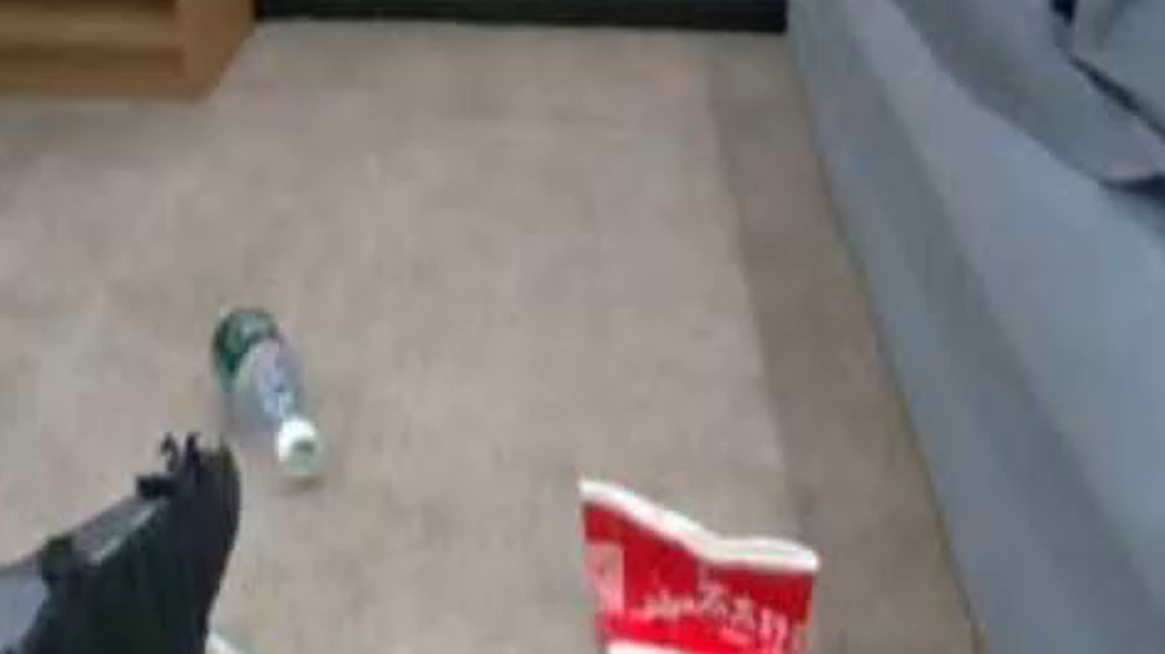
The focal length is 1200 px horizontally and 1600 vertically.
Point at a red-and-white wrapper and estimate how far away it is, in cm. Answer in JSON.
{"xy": [694, 605], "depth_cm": 78.5}
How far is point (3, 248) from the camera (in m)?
1.231
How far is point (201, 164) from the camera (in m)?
1.416
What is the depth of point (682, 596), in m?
0.787
